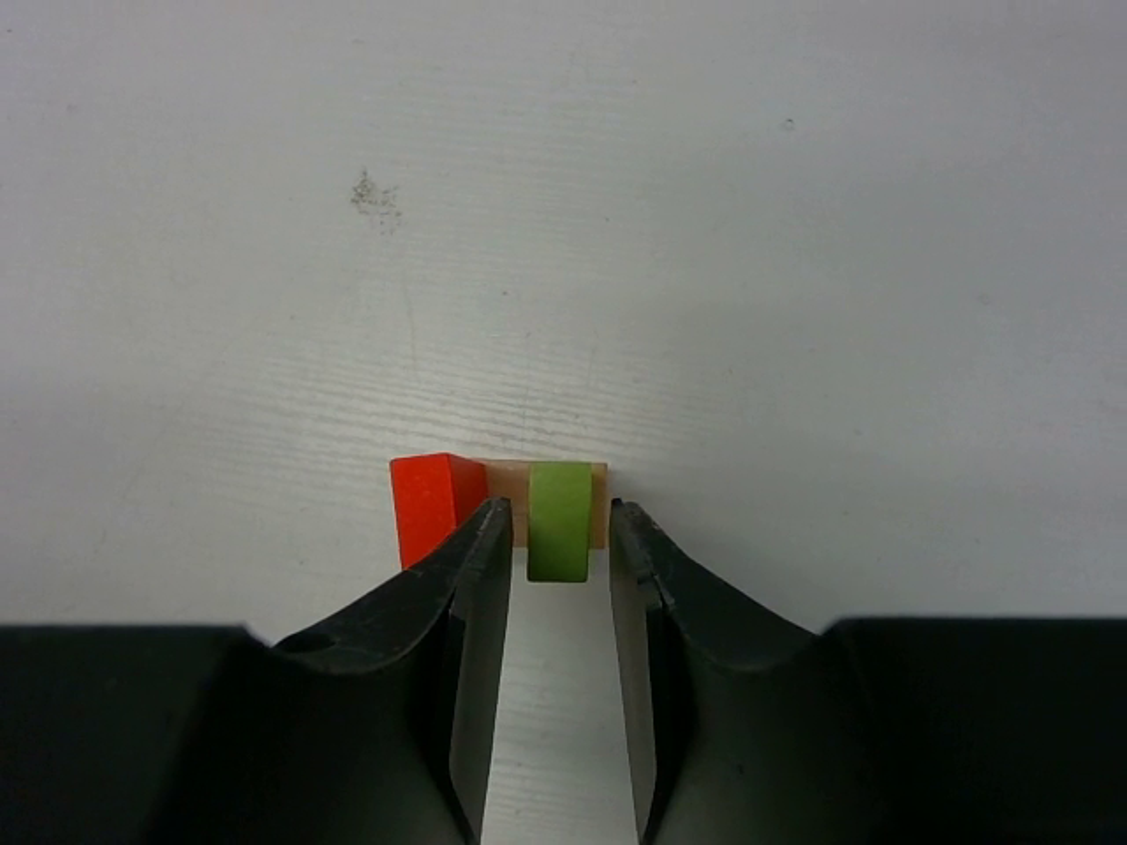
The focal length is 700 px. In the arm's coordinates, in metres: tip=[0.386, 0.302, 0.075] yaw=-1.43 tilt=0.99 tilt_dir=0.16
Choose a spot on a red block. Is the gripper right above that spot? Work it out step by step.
Red block: pixel (441, 492)
Spot straight below the gripper: (557, 516)
Error right in the image ≈ -0.025 m
Error up in the image ≈ 0.004 m
Image right, in the arm's axes = (cos(yaw), sin(yaw)) = (cos(-1.43), sin(-1.43)) = (0.140, -0.990)
Image up, in the arm's axes = (-sin(yaw), cos(yaw)) = (0.990, 0.140)
Move = error right × image right + error up × image up = -0.025 × (0.140, -0.990) + 0.004 × (0.990, 0.140) = (0.000, 0.025) m
Goal = tip + move = (0.386, 0.302) + (0.000, 0.025) = (0.386, 0.327) m
Distance to move = √(0.000² + 0.025²) = 0.025 m
Lined up (within 0.02 m)? 0.025 ≥ 0.02, so no
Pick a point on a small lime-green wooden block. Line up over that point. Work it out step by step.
Small lime-green wooden block: pixel (560, 488)
Spot straight below the gripper: (557, 516)
Error right in the image ≈ 0.001 m
Error up in the image ≈ 0.005 m
Image right, in the arm's axes = (cos(yaw), sin(yaw)) = (cos(-1.43), sin(-1.43)) = (0.140, -0.990)
Image up, in the arm's axes = (-sin(yaw), cos(yaw)) = (0.990, 0.140)
Move = error right × image right + error up × image up = 0.001 × (0.140, -0.990) + 0.005 × (0.990, 0.140) = (0.005, 0.000) m
Goal = tip + move = (0.386, 0.302) + (0.005, 0.000) = (0.391, 0.302) m
Distance to move = √(0.005² + 0.000²) = 0.005 m
Already lined up (within 0.02 m)? 0.005 < 0.02, so yes
